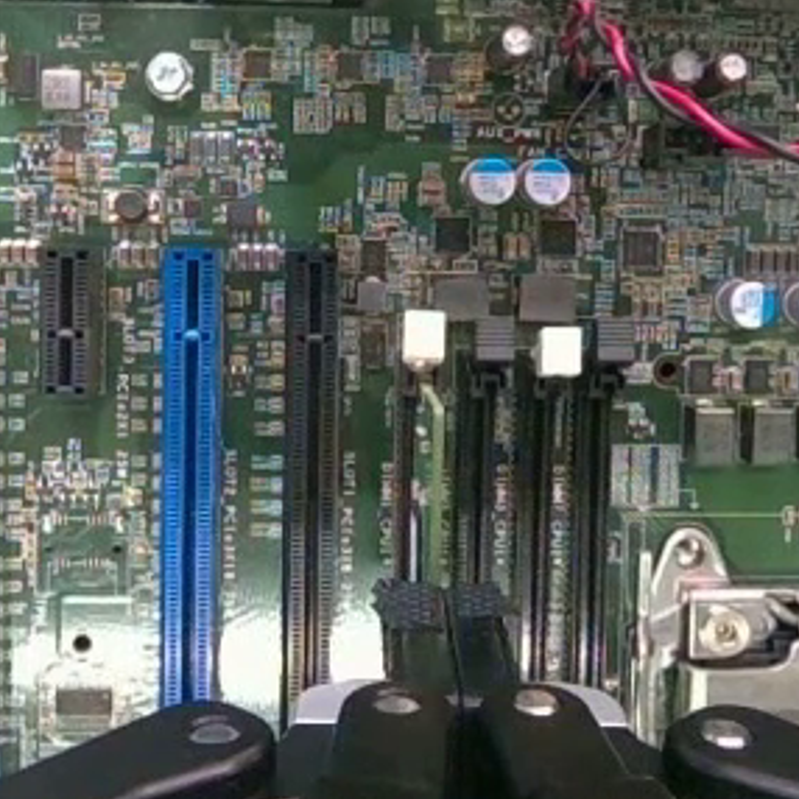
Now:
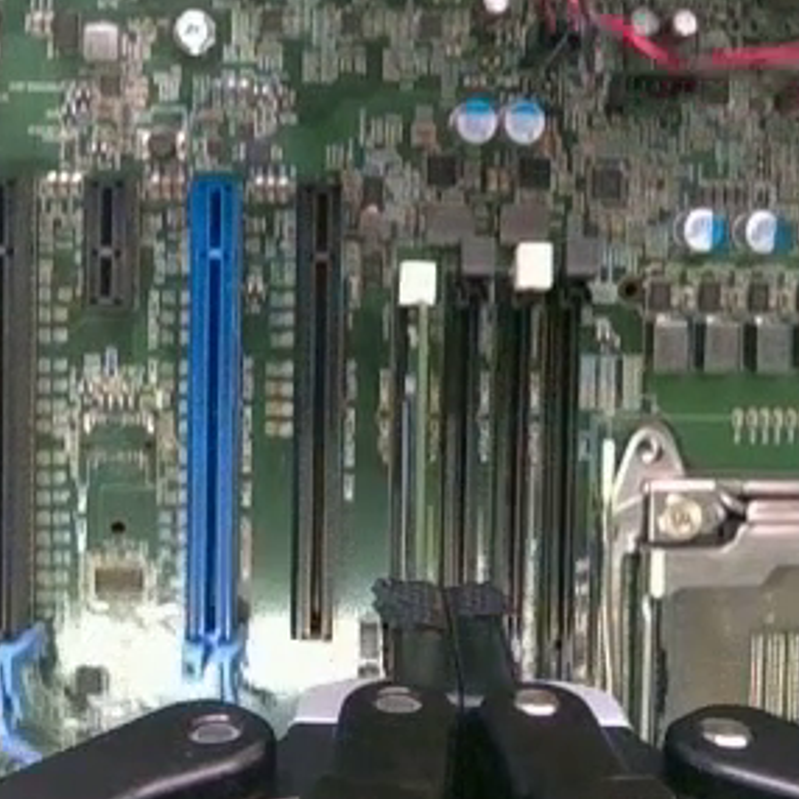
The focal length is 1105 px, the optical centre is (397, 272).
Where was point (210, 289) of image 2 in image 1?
[187, 372]
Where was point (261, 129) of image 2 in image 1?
[245, 188]
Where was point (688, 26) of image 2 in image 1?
[736, 71]
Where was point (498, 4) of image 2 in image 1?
[518, 45]
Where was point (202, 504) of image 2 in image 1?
[177, 612]
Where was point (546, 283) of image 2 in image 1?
[574, 370]
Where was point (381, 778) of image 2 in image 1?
on the gripper
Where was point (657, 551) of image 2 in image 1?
[699, 671]
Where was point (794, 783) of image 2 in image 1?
on the gripper
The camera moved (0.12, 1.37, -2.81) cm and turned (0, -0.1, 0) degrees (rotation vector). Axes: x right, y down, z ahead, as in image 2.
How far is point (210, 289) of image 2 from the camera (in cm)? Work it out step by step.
In image 1: (187, 372)
Lens distortion: small
Without the rotation = (187, 372) rotated by (0, 0.1, 0) degrees = (189, 372)
Shift in y = 372 - 289 = 83 px
Pixels from centre = 372 - 272 = 100 px
Depth = (focal length * move down - pixels from centre * move ahead) / shift = (1105 * 1.37 - 100 * (-2.81)) / 83 = (1513.85 - (-281)) / 83 = 1794.85 / 83 = 21.6 cm
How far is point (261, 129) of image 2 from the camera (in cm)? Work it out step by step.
In image 1: (245, 188)
Lens distortion: small
Without the rotation = (245, 188) rotated by (0, 0.1, 0) degrees = (247, 188)
Shift in y = 188 - 129 = 59 px
Pixels from centre = 188 - 272 = -84 px
Depth = (focal length * move down - pixels from centre * move ahead) / shift = (1105 * 1.37 - (-84) * (-2.81)) / 59 = (1513.85 - 236.04) / 59 = 1277.81 / 59 = 21.7 cm
